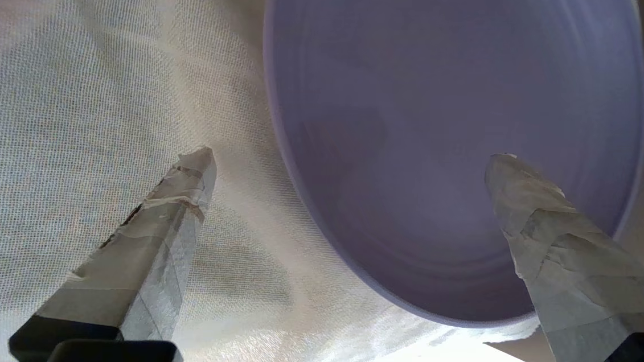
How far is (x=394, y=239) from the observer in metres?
0.158

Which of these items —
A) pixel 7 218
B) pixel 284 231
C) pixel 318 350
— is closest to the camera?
pixel 7 218

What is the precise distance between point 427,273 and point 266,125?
0.091 metres

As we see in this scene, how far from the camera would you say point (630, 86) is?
7.94 inches

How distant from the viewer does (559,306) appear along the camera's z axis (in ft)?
0.261

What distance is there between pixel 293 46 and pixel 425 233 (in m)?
0.096

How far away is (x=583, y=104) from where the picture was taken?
0.203 meters

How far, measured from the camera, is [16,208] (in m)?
0.110

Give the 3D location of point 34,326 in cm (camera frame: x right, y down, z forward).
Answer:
(-5.1, 2.6, 6.5)

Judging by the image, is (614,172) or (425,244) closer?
(425,244)

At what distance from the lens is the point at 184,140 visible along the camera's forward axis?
123mm

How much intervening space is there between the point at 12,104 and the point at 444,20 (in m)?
0.161

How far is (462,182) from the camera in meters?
0.173

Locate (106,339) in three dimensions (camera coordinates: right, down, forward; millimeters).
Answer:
(-38, 28, 64)

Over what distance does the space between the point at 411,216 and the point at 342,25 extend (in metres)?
0.085

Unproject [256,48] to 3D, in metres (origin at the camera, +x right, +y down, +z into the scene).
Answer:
(-0.022, -0.045, 0.125)

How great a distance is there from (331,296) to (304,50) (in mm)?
103

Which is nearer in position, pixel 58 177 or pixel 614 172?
pixel 58 177

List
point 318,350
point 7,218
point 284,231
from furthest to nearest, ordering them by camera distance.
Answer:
1. point 318,350
2. point 284,231
3. point 7,218

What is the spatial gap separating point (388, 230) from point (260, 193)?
0.059 metres

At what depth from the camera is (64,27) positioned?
10.6cm

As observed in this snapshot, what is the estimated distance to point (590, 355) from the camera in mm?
71

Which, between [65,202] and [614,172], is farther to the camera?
[614,172]
